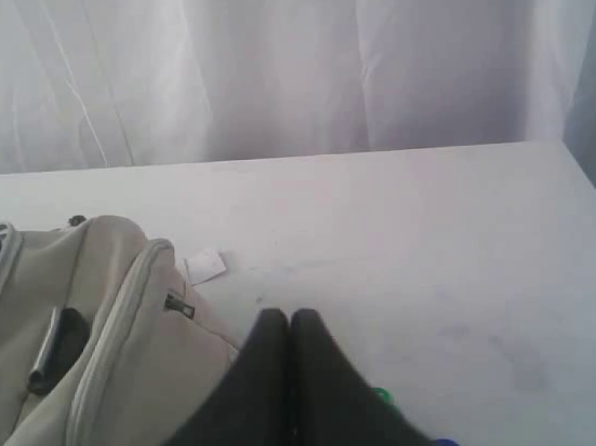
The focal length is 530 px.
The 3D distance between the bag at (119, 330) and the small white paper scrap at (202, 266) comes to 33 centimetres.
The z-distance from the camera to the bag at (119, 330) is 29 centimetres.
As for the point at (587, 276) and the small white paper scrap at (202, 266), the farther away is the small white paper scrap at (202, 266).
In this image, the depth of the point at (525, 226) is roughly 61 centimetres.
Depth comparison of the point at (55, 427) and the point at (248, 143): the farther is the point at (248, 143).
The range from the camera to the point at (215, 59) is 80 centimetres.
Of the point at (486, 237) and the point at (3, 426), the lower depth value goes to the point at (3, 426).
